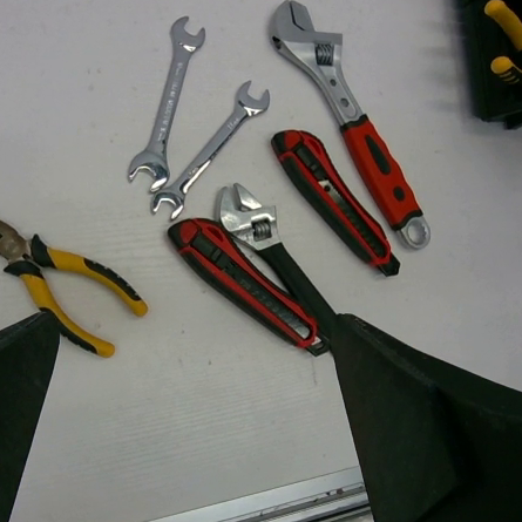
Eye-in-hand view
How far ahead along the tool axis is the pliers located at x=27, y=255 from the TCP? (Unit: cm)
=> Around 13.0 cm to go.
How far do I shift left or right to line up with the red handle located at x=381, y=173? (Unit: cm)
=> It's 15.8 cm to the right.
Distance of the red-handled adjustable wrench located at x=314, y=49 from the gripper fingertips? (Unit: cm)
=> It measures 35.0 cm.
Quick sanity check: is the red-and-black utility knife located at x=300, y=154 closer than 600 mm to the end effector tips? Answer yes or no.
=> yes
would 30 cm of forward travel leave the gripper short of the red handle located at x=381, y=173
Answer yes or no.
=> no
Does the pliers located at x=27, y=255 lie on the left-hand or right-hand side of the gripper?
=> It's left for the pliers located at x=27, y=255.
